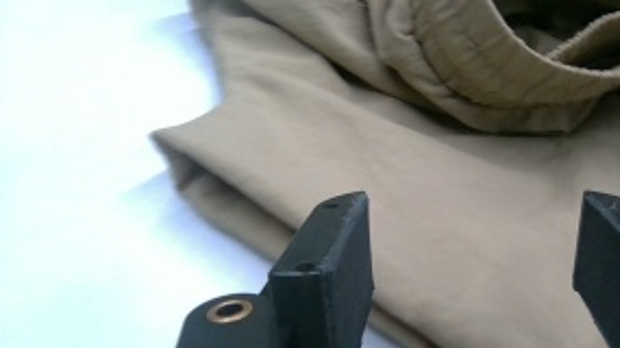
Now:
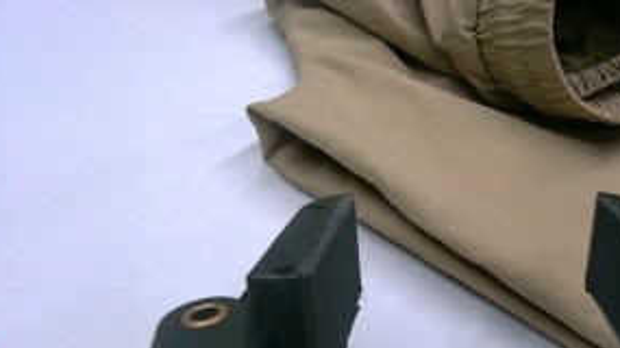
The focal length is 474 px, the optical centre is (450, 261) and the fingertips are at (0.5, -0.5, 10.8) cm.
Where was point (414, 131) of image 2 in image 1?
[349, 163]
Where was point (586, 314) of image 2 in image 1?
out of view
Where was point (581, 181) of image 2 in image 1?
[532, 220]
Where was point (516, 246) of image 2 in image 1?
[457, 304]
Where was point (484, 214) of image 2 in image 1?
[425, 261]
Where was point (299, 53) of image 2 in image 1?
[223, 68]
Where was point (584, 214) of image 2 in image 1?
[531, 258]
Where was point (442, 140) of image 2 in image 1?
[381, 174]
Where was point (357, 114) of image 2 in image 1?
[285, 143]
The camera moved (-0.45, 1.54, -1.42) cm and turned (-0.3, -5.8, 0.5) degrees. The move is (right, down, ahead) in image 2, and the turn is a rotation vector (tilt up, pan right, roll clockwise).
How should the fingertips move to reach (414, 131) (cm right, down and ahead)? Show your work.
Same point in image 1: (349, 163)
Lens distortion: small
Without the rotation = (349, 163) rotated by (0.3, 5.8, -0.5) degrees = (397, 163)
Parallax in y = 163 - 131 = 32 px
Pixels from centre = 163 - 261 = -98 px
Depth = (focal length * move down - pixels from centre * move ahead) / parallax = (474 * 1.54 - (-98) * (-1.42)) / 32 = (729.96 - 139.16) / 32 = 590.8 / 32 = 18.5 cm
Right of the camera = (x - centre x) * depth / focal length = (414 - 450) * 18.5 / 474 = -1.4 cm
Down from the camera = (y - centre y) * depth / focal length = (131 - 261) * 18.5 / 474 = -5.1 cm
Offset = (right, down, depth) - fingertips = (-1.4, -5.1, 18.5) - (0.5, -0.5, 10.8) = (-1.9, -4.6, 7.7) cm
Between the fingers? no
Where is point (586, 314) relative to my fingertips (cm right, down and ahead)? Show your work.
Same point in image 1: out of view, so can't triangulate
Depth ~ 14.2 cm
Right of the camera = (x - centre x) * depth / focal length = (586 - 450) * 14.2 / 474 = 4.1 cm
Down from the camera = (y - centre y) * depth / focal length = (314 - 261) * 14.2 / 474 = 1.6 cm
Offset = (right, down, depth) - fingertips = (4.1, 1.6, 14.2) - (0.5, -0.5, 10.8) = (3.6, 2.1, 3.4) cm
Between the fingers? no
